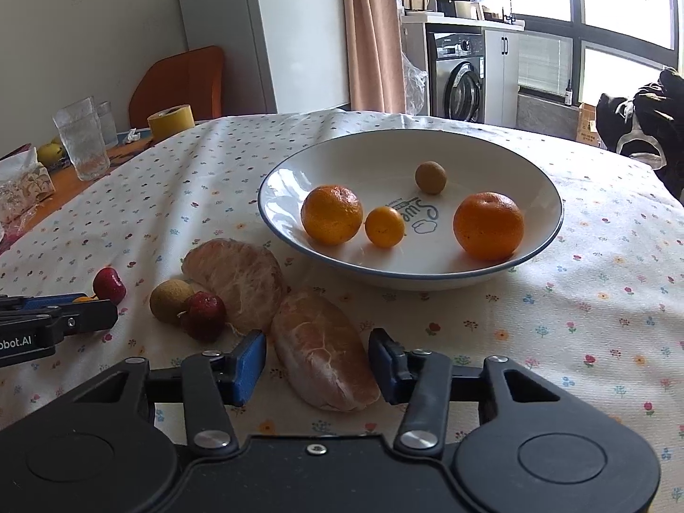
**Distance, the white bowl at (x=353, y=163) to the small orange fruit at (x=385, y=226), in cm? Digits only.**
10.9

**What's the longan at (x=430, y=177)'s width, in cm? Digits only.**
2.6

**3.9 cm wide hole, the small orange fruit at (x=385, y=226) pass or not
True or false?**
true

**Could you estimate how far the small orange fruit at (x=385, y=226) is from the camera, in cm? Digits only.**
21.0

